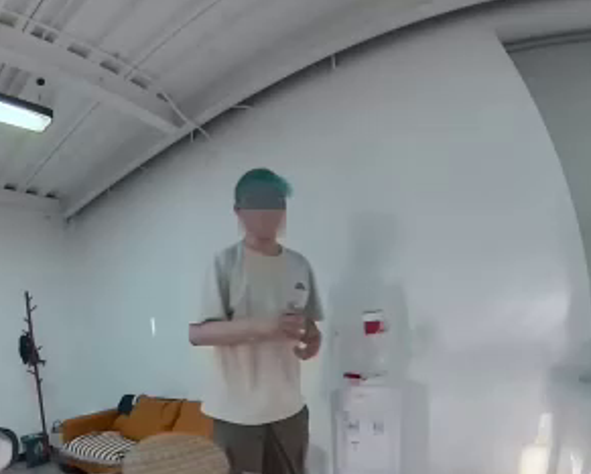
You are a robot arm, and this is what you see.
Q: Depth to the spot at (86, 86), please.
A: About 1.63 m.
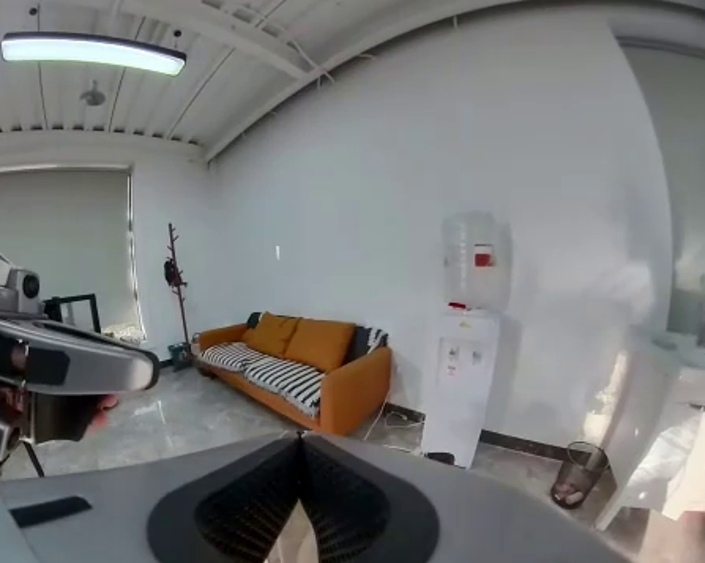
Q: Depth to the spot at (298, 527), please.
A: About 0.63 m.
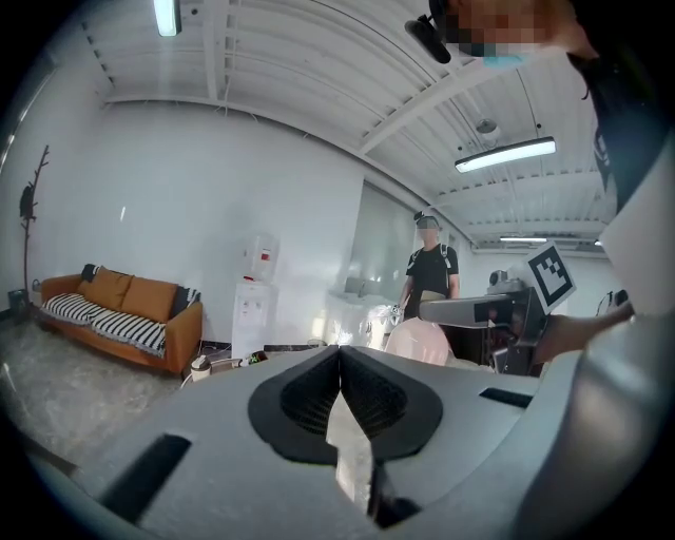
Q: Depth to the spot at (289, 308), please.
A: About 1.80 m.
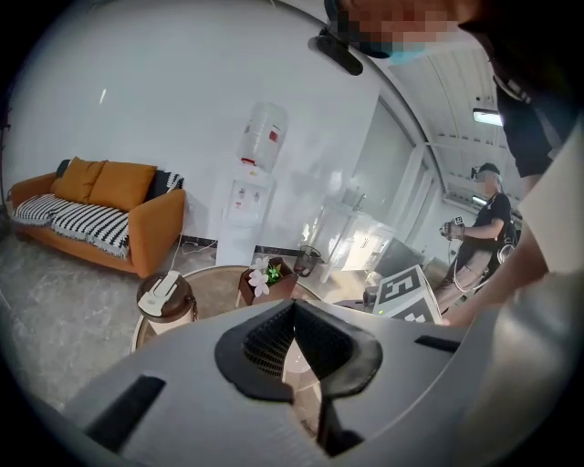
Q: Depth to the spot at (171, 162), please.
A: About 0.85 m.
